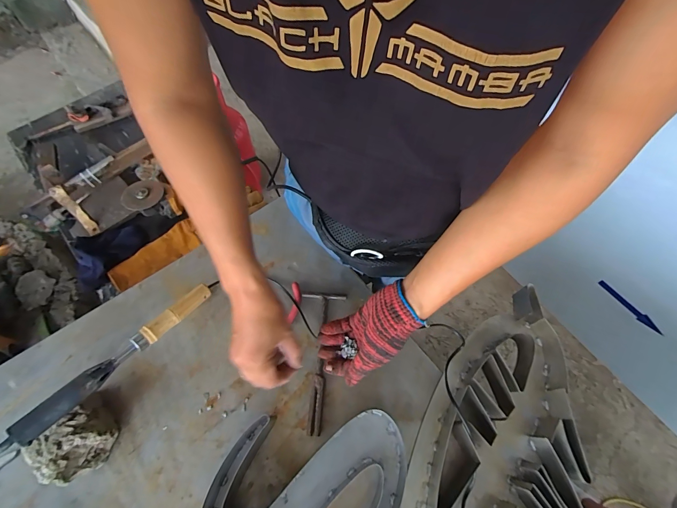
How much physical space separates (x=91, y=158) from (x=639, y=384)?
6.213 feet

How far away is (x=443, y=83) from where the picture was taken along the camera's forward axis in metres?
0.21

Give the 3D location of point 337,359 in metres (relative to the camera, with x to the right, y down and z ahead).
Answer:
(-0.001, 0.153, 0.479)

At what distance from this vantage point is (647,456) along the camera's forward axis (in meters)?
1.13

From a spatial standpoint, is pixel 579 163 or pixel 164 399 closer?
pixel 579 163

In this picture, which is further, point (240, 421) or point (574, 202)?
point (240, 421)

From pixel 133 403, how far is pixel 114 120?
916 millimetres

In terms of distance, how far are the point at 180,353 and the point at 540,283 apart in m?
1.27

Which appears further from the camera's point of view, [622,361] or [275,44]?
[622,361]

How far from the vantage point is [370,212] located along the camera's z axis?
0.40 meters

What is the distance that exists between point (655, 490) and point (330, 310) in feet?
4.56

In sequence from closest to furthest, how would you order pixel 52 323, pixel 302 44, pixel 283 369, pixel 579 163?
1. pixel 302 44
2. pixel 579 163
3. pixel 283 369
4. pixel 52 323

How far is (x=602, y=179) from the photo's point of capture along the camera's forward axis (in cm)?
28.1

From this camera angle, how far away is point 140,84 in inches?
12.10

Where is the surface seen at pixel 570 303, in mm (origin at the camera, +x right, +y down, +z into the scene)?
(848, 181, 1202)

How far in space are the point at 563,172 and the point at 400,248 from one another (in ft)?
0.74

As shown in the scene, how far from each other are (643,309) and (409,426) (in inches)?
41.04

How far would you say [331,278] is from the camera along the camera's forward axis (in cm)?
60.8

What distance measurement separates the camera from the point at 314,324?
567 millimetres

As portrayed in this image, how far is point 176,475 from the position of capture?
470mm

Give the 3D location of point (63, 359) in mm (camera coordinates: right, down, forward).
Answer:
(-453, 173, 542)

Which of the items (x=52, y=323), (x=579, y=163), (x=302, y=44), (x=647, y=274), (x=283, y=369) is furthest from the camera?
(x=52, y=323)

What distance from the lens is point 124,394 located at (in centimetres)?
52.7
